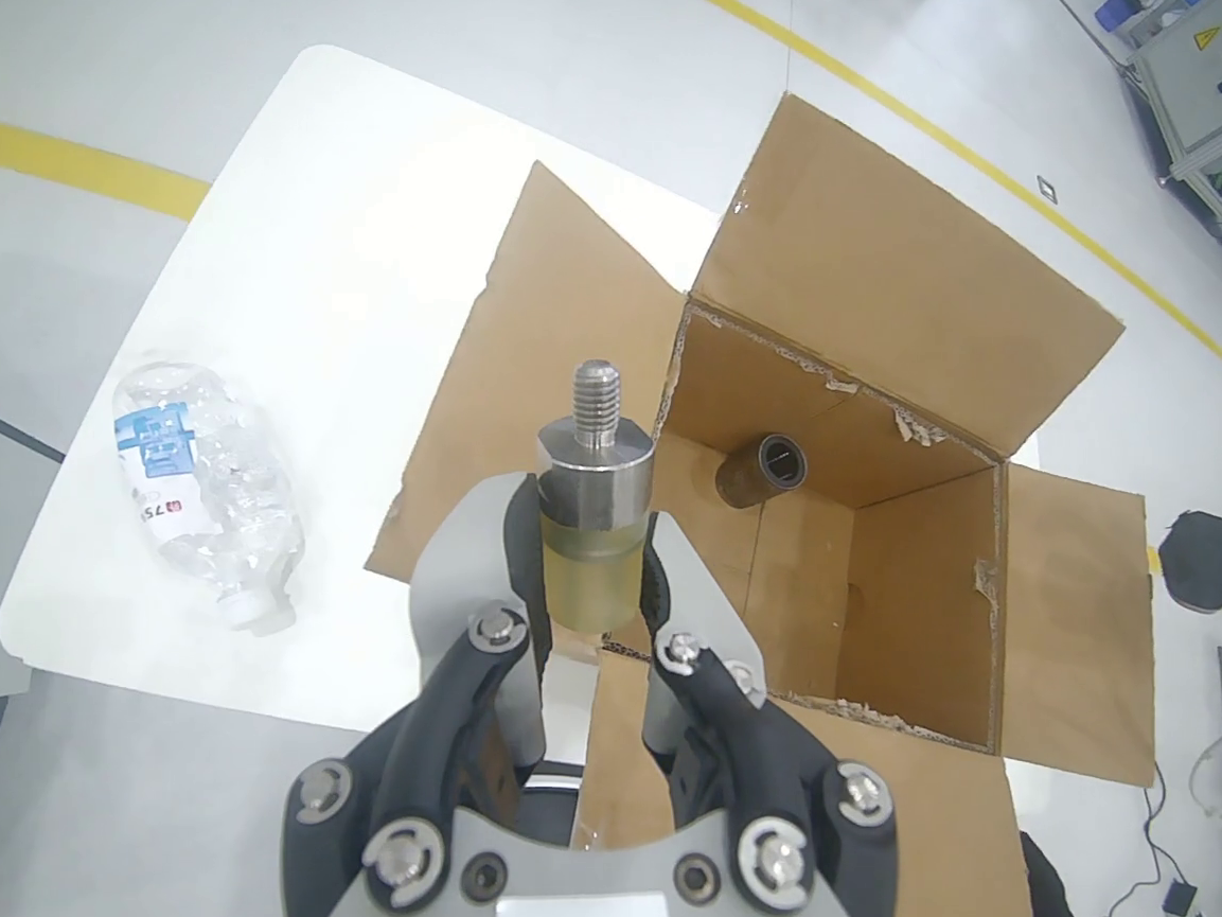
<question>Please tell me whether the bottle or the metal stud is farther from the camera.</question>
<answer>It would be the bottle.</answer>
<question>How far back from the lens is the box?</question>
<answer>Roughly 43.2cm.</answer>
<question>In the actual world, the bottle at (x=207, y=493) is how far from the box at (x=914, y=610)?</question>
<answer>The distance is about 54.4cm.</answer>
<question>Length of the bottle (longest side)?</question>
<answer>Somewhere around 19.3cm.</answer>
